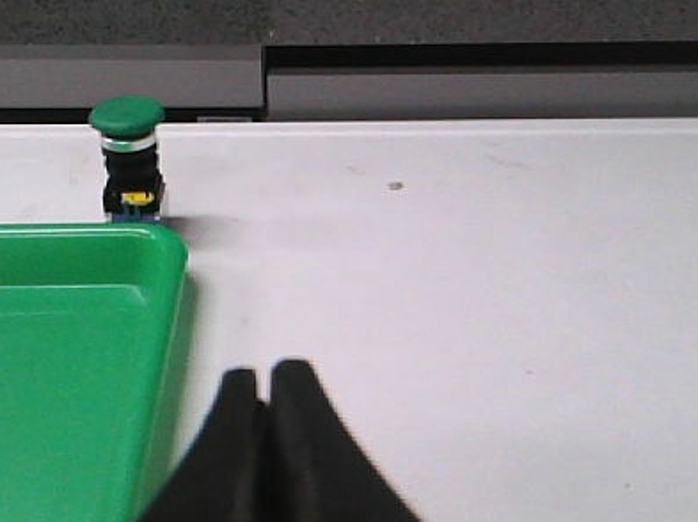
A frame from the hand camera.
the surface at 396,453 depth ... 13.9 inches
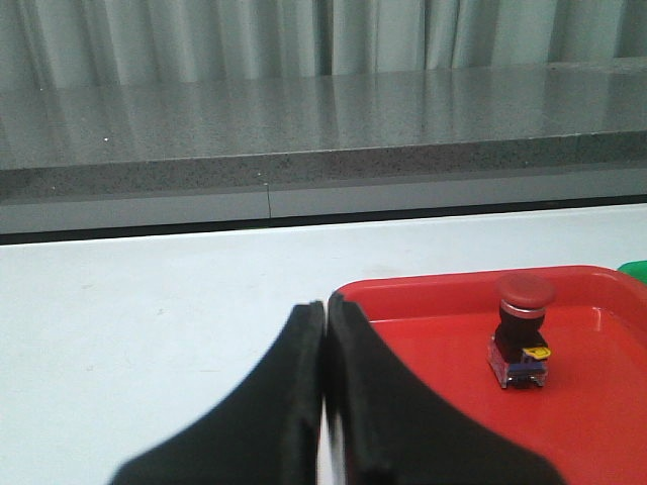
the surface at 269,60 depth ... 45.7 inches
